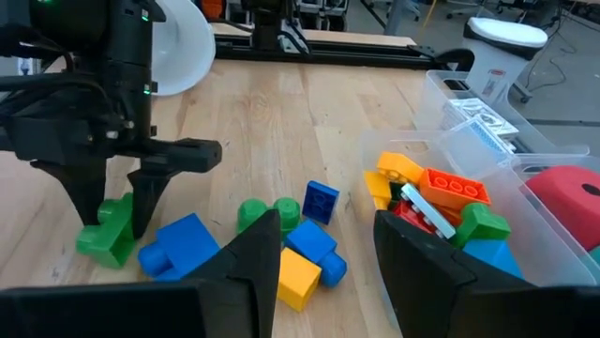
How long would a straight line from the yellow block near (298, 271) to the slim blue studded brick near (322, 195) be (centimeters)?
~8.2cm
Quick check: width of the orange block near (403, 172) (centimeters)?
~3.1cm
Looking at this picture, how long is the orange block near (403, 172) (centimeters)?
~4.8cm
Report the depth value at the yellow block near (298, 271). In centimeters, please.
~25.4cm
Between the orange block near (403, 172) and the green block near (484, 225), what's the distance (centimeters)?
~9.2cm
